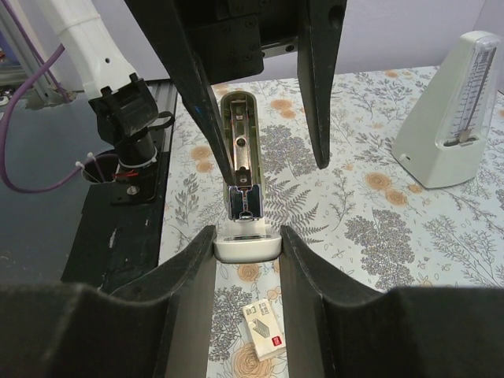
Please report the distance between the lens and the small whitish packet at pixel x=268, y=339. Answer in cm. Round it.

31

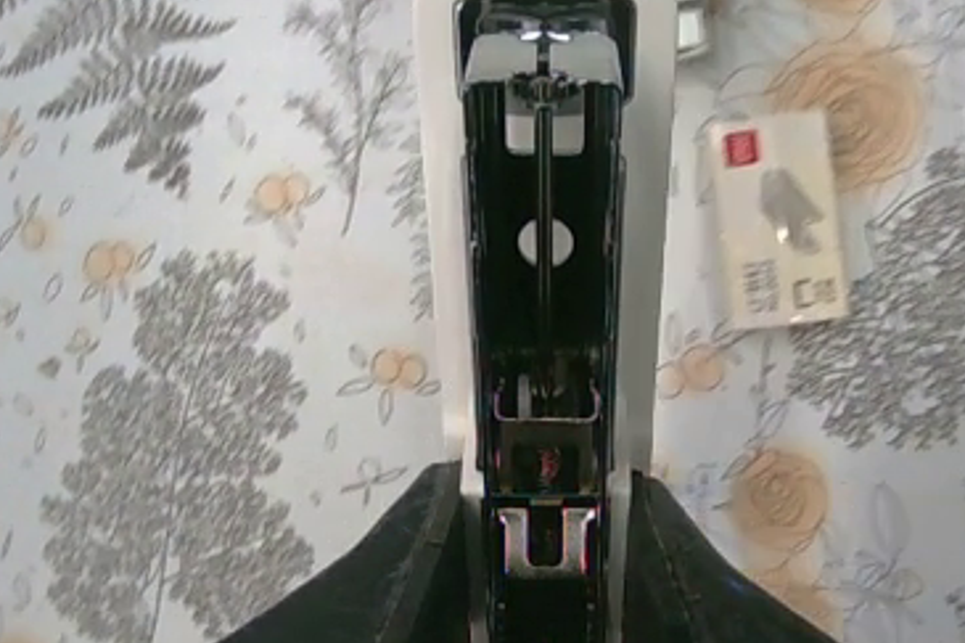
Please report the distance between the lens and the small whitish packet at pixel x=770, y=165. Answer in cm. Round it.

26

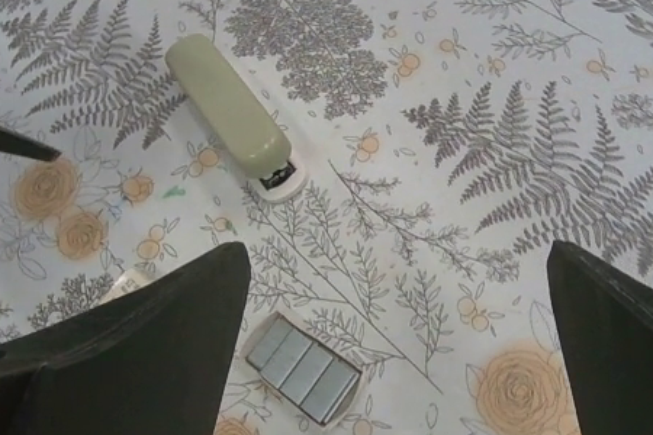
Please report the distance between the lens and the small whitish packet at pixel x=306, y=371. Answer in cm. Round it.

27

